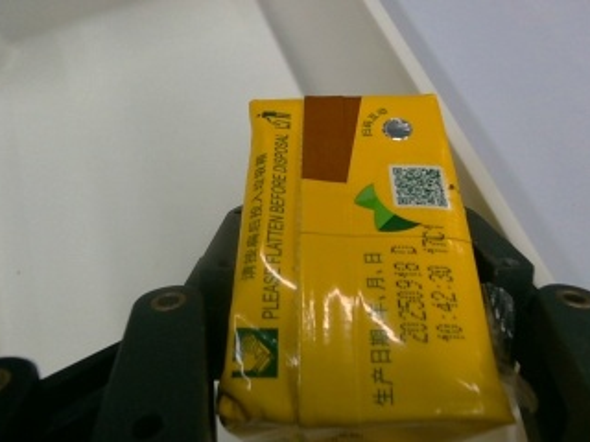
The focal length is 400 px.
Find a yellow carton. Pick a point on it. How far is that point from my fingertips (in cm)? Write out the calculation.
Where the fingertips would meet: pixel (357, 244), depth ≈ 11.2 cm
Yellow carton: pixel (360, 360), depth ≈ 6.6 cm
Ahead = object depth − fingertip depth = 6.6 − 11.2 = -4.6 cm
Right of the fingertips ≈ -0.3 cm
Down from the fingertips ≈ 1.6 cm
Total distance = √(ahead² + right² + down²) = √((-4.6)² + (-0.3)² + 1.6²) = 4.9 cm
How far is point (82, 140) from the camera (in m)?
0.209
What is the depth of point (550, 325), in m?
0.065
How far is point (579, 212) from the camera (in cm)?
18.2
